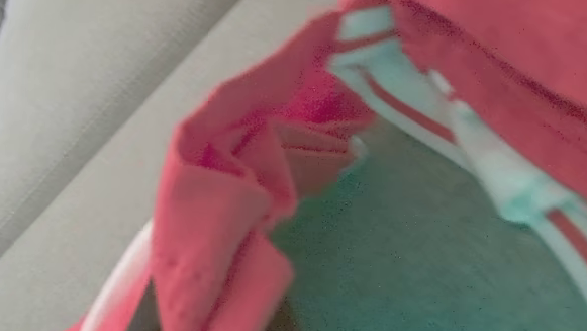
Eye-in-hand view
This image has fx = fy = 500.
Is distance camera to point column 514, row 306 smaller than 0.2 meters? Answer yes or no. Yes
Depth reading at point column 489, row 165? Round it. 0.13 meters
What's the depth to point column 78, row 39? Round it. 0.59 meters
